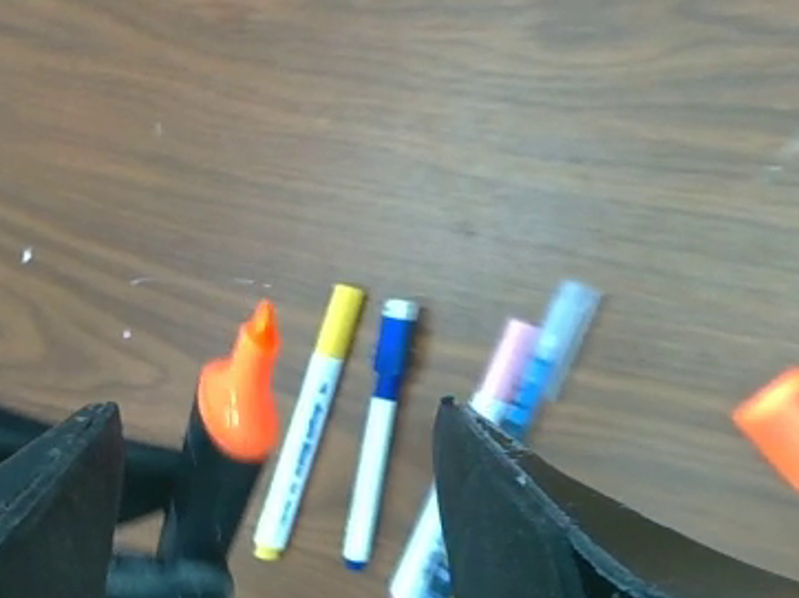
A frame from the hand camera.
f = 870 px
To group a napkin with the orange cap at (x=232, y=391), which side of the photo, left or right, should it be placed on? left
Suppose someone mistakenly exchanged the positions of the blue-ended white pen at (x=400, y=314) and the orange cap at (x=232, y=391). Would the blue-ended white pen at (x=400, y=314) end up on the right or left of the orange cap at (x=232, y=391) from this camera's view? left
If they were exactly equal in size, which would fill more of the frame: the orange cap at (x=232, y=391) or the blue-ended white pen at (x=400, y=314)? the orange cap
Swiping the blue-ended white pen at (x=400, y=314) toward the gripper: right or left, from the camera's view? left
